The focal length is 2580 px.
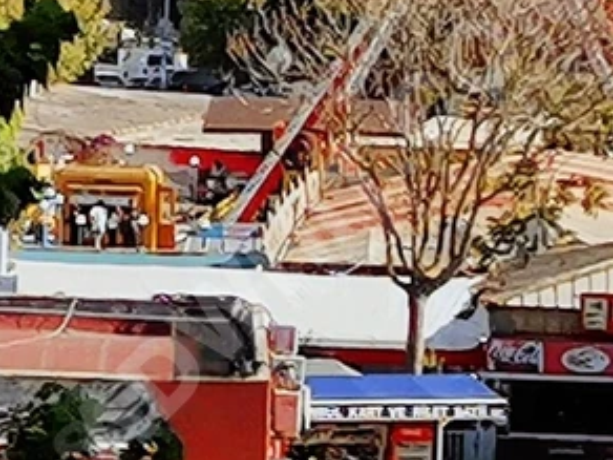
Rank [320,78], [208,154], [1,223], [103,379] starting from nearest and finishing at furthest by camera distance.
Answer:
[1,223], [103,379], [320,78], [208,154]

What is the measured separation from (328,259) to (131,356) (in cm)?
1145

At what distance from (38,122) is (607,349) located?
1066cm

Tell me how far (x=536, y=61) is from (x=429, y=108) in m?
0.91

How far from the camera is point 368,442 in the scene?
1543 centimetres

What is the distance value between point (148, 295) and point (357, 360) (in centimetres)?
185

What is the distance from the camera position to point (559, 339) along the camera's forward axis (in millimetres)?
18157

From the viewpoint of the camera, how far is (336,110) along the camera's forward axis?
21506 millimetres

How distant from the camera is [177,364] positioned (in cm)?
914

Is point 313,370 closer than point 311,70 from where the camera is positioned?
Yes

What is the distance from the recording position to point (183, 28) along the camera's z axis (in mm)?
39065

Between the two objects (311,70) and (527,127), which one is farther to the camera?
(311,70)

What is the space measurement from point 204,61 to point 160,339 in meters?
29.7

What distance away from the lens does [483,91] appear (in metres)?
19.7

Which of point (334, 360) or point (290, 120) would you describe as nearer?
point (334, 360)

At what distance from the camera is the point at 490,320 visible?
18.3 meters

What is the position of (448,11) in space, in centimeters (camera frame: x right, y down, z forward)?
(114, -176, 2075)

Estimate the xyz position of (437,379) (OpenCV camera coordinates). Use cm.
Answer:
(81, 93, 1598)

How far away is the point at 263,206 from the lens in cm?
2297

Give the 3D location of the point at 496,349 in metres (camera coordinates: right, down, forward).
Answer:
(1.34, 0.84, 18.12)

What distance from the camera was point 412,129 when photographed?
19766mm

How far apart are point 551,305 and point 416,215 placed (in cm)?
145

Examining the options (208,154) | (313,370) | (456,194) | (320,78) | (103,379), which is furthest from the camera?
(208,154)
